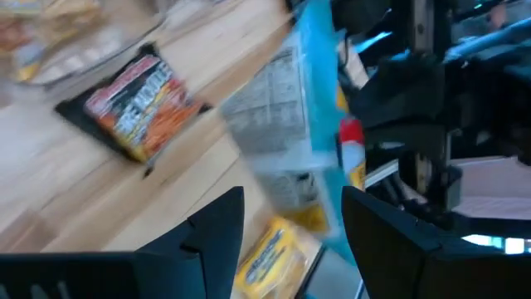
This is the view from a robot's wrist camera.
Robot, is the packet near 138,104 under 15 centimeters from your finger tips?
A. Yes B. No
B.

